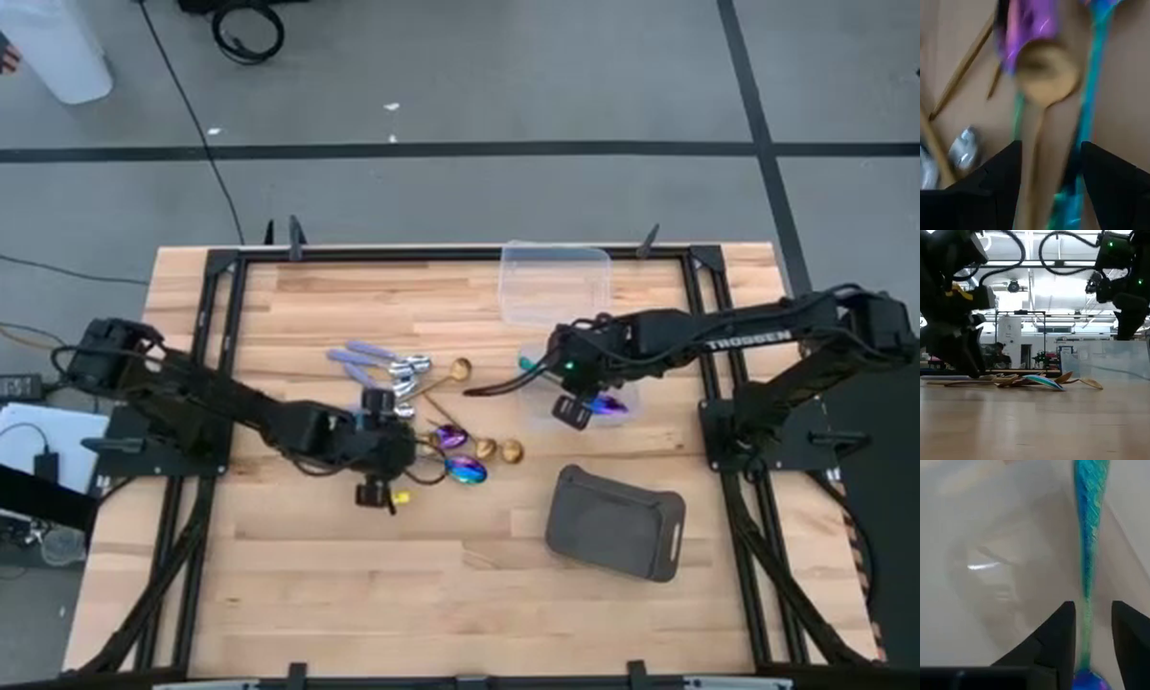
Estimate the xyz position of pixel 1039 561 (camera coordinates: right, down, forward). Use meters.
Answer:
(0.003, -0.009, 0.186)

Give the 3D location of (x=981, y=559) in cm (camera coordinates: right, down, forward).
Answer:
(-3.5, -1.1, 18.7)

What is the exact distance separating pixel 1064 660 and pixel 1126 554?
135 millimetres

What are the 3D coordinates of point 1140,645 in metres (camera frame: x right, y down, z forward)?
(0.030, 0.020, 0.074)

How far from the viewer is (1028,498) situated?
7.33 inches

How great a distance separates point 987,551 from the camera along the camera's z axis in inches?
7.35

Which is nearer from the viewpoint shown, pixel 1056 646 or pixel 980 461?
pixel 1056 646

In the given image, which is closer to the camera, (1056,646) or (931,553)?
(1056,646)

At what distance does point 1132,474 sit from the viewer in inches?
7.26

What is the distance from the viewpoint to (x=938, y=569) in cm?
18.8

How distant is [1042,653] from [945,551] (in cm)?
14.1

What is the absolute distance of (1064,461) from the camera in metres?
0.186

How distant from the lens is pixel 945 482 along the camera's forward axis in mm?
188

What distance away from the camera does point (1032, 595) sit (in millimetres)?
186

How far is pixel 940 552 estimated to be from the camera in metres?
0.188

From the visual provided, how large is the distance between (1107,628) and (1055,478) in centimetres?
11.0

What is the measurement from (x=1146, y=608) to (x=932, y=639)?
14.7 centimetres

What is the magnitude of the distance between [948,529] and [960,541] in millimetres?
11

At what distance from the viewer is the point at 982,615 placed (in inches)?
7.36

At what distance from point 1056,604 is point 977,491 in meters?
0.093

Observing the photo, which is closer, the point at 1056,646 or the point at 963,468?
the point at 1056,646
